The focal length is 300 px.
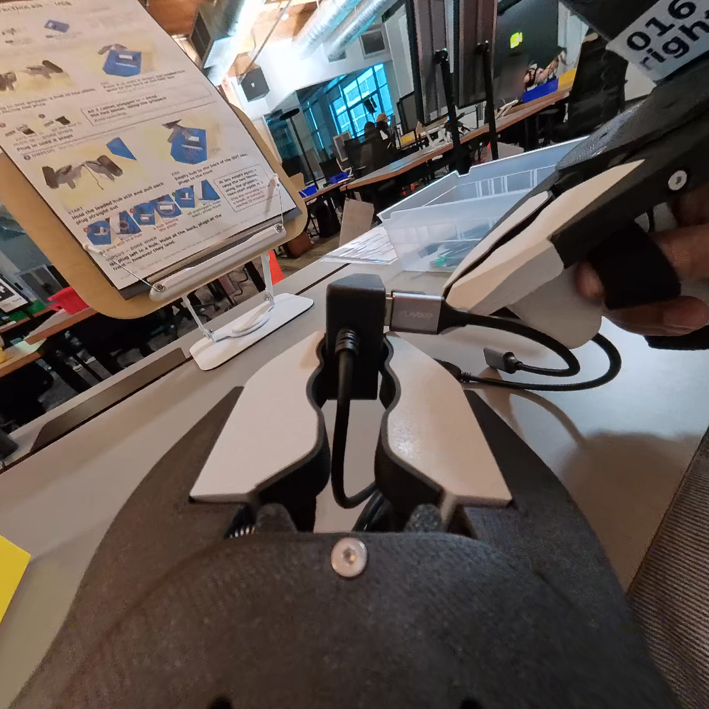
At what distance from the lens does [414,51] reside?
2.869 ft

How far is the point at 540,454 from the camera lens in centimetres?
18.8

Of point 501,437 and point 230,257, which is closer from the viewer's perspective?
point 501,437

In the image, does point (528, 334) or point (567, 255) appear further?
point (528, 334)

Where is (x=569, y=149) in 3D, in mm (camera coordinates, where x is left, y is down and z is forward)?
(-300, -287, 416)

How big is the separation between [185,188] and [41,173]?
0.502ft

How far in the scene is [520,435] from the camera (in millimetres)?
203

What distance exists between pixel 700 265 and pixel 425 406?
122 mm

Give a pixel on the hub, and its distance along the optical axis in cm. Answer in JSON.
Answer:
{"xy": [355, 307], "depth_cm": 10.8}

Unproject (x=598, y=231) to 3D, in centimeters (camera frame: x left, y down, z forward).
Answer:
(-8.8, -4.4, 10.7)

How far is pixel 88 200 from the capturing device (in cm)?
37.1

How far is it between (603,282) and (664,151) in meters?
0.044

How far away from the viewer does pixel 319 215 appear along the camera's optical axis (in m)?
4.831

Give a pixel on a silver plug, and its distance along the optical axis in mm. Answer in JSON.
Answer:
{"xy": [416, 315], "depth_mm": 126}

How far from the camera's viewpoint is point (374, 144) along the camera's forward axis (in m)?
3.341

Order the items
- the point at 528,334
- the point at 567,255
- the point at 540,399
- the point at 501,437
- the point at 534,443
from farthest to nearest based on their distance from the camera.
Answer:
1. the point at 540,399
2. the point at 534,443
3. the point at 528,334
4. the point at 567,255
5. the point at 501,437

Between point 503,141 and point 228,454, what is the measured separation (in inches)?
159.52

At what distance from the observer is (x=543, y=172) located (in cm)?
45.1

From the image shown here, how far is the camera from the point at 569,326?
0.437ft
